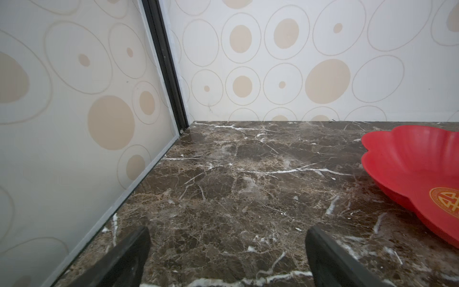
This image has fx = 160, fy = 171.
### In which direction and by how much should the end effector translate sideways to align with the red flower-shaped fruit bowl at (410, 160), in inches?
12.7 inches to the right to line up with the red flower-shaped fruit bowl at (410, 160).

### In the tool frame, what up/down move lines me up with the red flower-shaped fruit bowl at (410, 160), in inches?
The up/down move of the end effector in its own frame that lines it up with the red flower-shaped fruit bowl at (410, 160) is 2.6 inches down.

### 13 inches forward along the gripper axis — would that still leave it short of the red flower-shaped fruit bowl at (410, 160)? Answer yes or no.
No.

